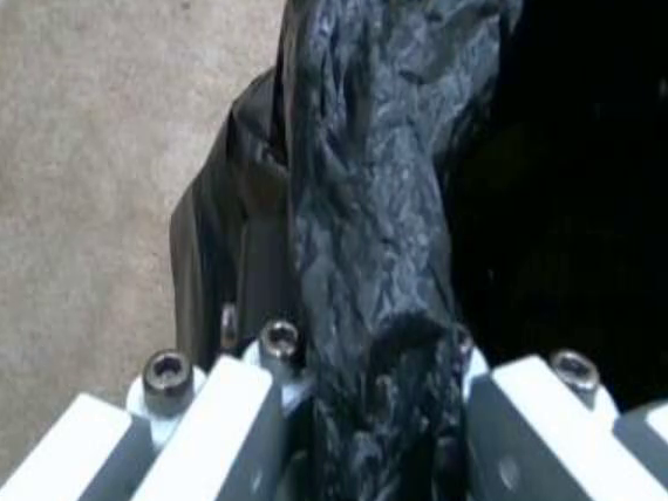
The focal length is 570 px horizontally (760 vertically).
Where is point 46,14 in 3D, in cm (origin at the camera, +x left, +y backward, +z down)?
(29.9, -56.0, -18.4)

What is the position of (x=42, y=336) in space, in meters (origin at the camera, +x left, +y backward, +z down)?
(0.223, -0.424, 0.050)

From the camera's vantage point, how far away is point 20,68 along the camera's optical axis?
517mm

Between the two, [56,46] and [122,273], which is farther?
[56,46]

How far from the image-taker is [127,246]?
19.38 inches

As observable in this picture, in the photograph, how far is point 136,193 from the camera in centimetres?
52.0

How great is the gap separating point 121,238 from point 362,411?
44.6 cm

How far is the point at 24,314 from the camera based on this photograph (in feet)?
1.391

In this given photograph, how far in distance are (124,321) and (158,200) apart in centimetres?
10.4

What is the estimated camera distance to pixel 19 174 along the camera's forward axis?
1.541 ft

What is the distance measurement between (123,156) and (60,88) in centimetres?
8.1

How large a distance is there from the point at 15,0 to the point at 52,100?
4.20 inches

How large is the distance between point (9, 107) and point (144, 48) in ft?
0.523

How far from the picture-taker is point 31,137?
49.1 cm

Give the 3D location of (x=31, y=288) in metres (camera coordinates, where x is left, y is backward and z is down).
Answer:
(0.239, -0.435, 0.023)

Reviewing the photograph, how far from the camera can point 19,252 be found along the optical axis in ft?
1.451

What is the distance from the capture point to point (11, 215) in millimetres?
451

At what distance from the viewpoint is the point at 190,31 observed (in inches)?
25.69

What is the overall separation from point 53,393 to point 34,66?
0.845 feet
